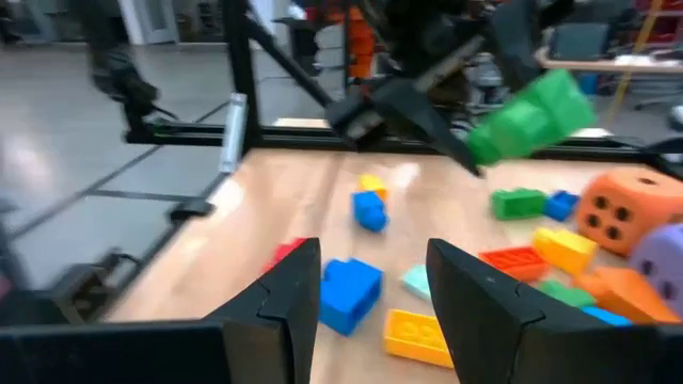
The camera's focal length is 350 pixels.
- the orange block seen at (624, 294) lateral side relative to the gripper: right
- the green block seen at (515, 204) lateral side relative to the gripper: right
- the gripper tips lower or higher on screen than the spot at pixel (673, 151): lower
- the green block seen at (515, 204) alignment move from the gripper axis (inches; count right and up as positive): [8.6, -4.6]
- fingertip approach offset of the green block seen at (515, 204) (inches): 12.8
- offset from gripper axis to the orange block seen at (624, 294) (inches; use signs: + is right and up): [9.5, -5.4]
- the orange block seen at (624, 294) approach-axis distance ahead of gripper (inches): 6.3
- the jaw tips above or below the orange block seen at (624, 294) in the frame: above
